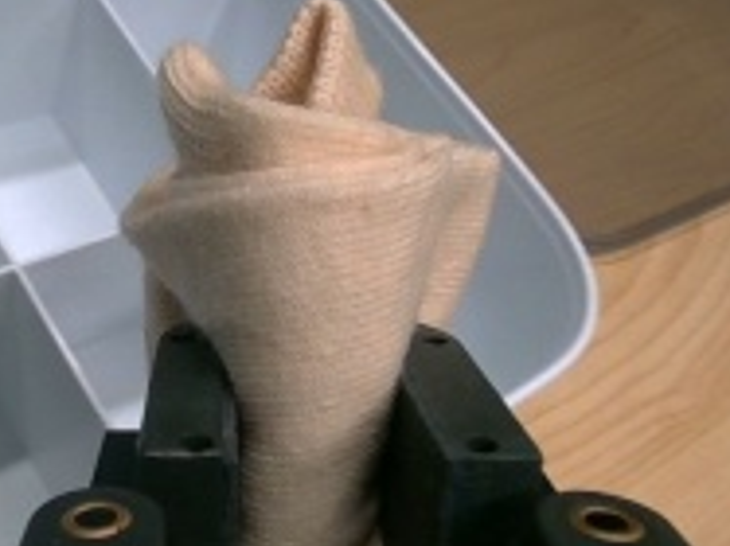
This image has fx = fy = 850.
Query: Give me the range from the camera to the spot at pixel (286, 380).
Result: approximately 0.086 m
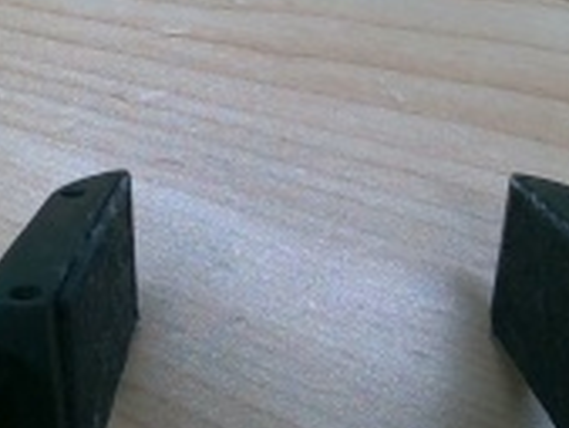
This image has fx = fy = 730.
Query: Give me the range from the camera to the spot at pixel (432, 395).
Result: approximately 0.103 m
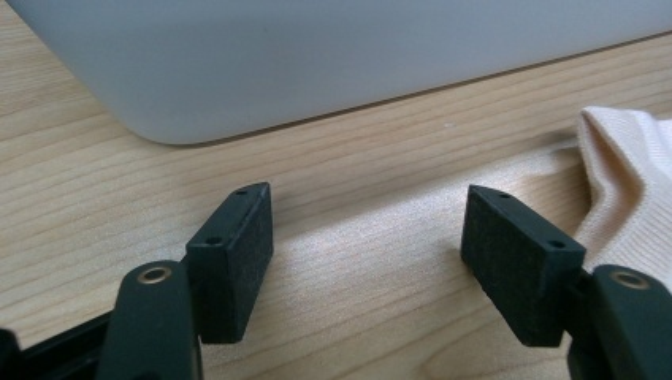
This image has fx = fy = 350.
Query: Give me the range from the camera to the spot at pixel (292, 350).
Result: approximately 0.094 m
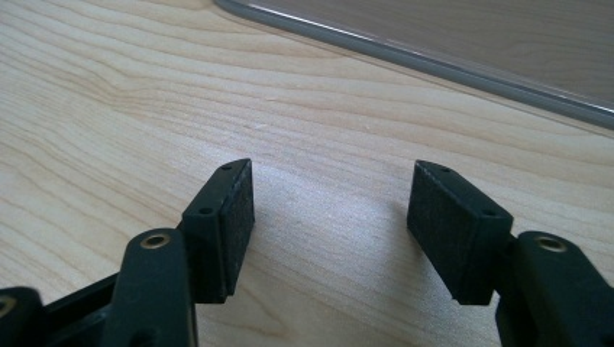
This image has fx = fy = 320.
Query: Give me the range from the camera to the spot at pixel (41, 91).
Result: approximately 0.136 m
